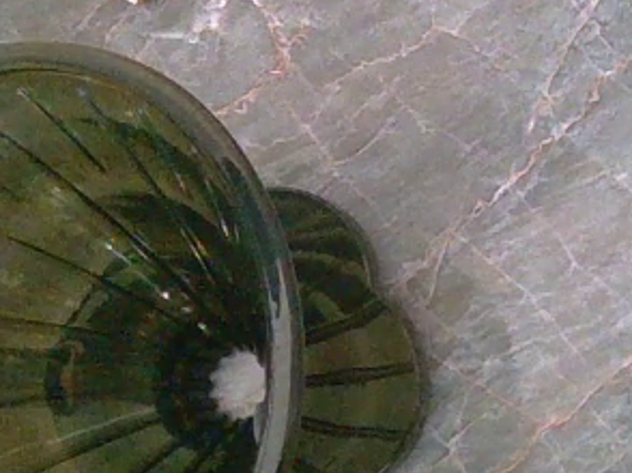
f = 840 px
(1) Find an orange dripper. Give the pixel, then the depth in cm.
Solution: no orange dripper visible
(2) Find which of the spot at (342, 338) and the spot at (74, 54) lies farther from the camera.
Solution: spot at (342, 338)
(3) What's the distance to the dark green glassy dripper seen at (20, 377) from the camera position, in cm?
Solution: 18.0
